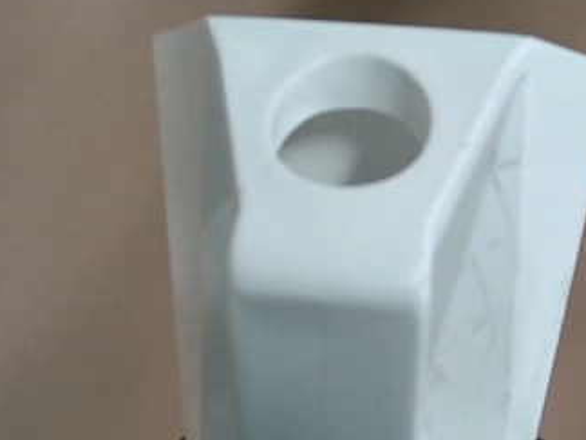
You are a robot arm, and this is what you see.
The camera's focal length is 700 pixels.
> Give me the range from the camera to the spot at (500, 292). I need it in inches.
4.1 in.
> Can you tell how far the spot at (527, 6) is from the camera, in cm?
54.1 cm.
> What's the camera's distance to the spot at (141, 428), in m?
0.488 m.
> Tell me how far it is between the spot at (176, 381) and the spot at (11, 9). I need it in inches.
9.9 in.
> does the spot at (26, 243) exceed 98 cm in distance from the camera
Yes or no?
No.
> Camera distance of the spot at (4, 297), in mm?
455 mm.
